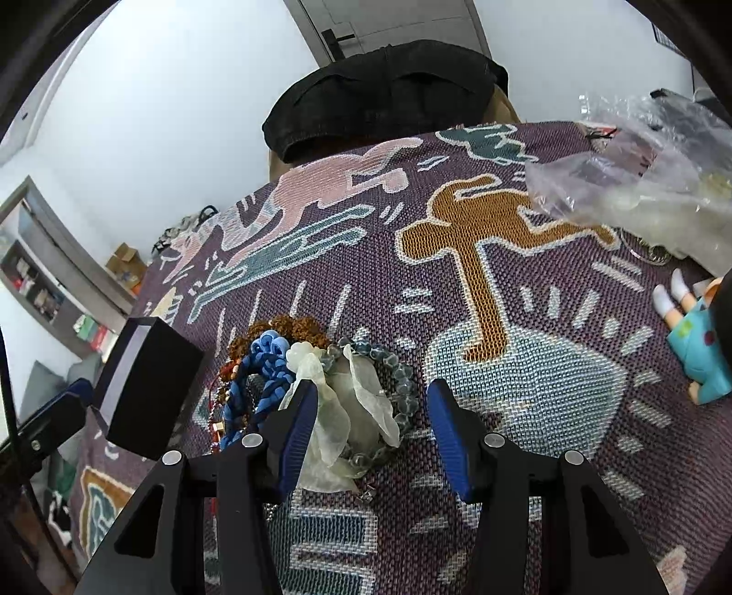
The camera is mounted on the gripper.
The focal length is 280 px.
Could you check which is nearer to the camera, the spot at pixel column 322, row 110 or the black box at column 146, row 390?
black box at column 146, row 390
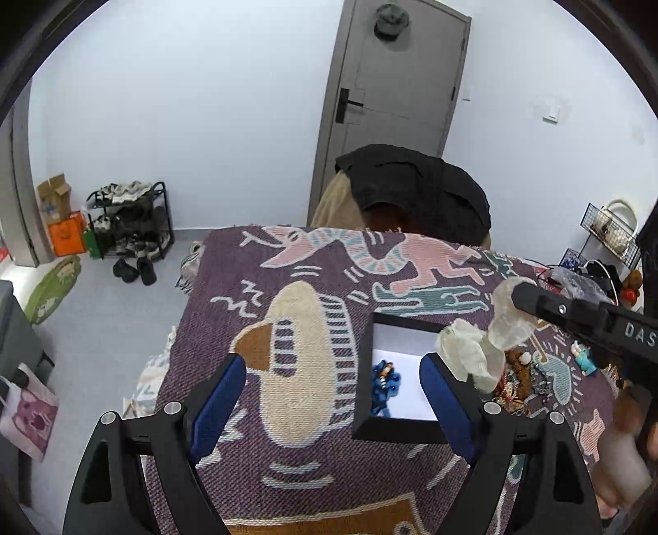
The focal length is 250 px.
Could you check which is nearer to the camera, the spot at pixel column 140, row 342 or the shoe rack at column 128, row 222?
spot at pixel column 140, row 342
